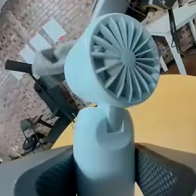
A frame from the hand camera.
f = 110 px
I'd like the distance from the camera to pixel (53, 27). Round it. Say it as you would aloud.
One hundred thirty-one centimetres.

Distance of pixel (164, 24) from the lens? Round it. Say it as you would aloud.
One hundred two centimetres.

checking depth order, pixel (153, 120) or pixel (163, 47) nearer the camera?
Pixel (153, 120).

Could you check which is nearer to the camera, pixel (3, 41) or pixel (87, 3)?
Pixel (87, 3).

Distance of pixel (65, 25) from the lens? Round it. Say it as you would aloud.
One hundred thirty centimetres.

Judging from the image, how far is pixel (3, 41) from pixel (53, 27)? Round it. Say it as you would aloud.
Eighty-eight centimetres.

